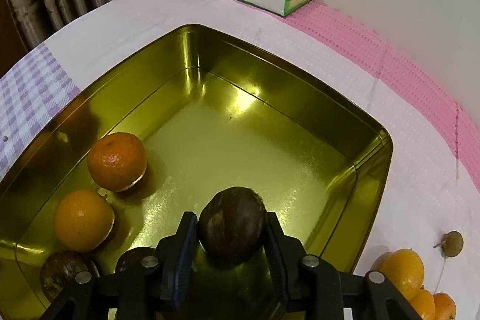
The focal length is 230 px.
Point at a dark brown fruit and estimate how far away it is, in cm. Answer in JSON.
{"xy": [232, 226], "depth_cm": 9.8}
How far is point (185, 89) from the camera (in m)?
0.181
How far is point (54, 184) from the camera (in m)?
0.130
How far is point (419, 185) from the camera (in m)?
0.157
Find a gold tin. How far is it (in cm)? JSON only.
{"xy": [370, 146], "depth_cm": 13.3}
